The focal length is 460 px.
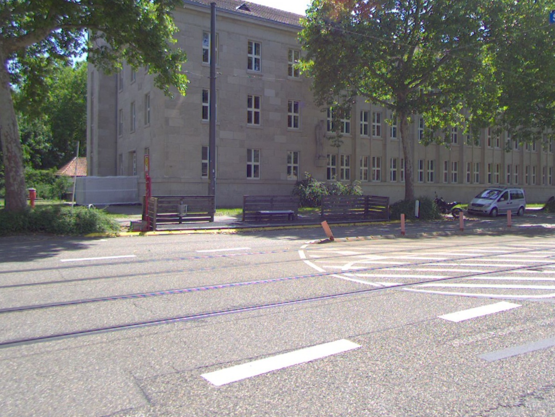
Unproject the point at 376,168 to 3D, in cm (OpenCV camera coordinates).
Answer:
(819, -321, 3830)

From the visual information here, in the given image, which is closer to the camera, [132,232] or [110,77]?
[132,232]

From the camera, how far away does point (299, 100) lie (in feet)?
108

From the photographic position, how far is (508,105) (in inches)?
1213

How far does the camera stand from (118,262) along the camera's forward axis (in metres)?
8.87

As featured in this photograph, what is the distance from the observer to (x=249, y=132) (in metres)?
30.9

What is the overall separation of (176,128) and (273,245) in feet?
61.5

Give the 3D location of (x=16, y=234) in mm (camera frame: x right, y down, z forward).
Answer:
(-8239, 789, 14537)

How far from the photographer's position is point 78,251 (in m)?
10.4

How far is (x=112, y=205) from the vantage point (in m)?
27.4

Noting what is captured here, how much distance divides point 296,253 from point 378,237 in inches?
167

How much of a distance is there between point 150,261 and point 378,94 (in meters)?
27.1

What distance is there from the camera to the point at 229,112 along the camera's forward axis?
30026 mm

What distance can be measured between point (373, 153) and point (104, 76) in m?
23.1

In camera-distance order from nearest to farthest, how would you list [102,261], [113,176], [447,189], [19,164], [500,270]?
[500,270]
[102,261]
[19,164]
[113,176]
[447,189]

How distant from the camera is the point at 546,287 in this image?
6.79 metres

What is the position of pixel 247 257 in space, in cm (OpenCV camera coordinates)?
(-61, 97, 956)

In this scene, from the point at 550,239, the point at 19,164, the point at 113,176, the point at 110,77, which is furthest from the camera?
the point at 110,77

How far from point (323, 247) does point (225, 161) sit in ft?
65.0

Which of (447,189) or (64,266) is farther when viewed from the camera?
(447,189)

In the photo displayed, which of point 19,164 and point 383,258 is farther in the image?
point 19,164

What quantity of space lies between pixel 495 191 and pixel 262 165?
14.9 metres

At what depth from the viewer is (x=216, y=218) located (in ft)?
64.0
